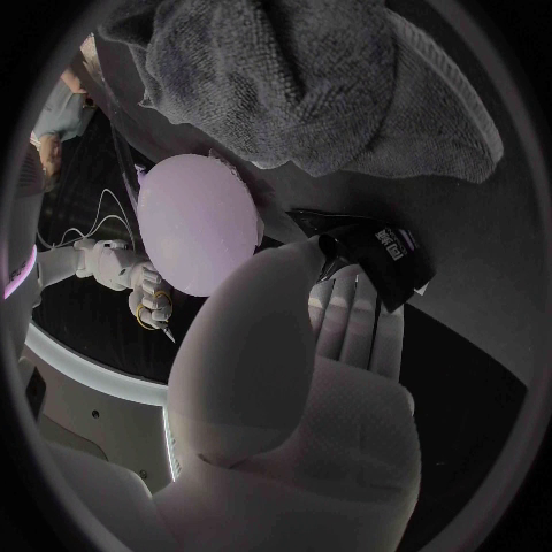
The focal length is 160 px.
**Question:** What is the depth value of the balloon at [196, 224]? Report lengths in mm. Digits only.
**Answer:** 151

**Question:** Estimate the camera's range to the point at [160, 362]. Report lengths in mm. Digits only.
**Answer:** 1207

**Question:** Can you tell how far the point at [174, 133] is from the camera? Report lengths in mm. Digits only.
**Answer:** 180

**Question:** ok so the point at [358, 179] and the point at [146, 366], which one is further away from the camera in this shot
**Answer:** point at [146, 366]

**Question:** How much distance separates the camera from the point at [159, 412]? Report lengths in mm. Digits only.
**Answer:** 1017

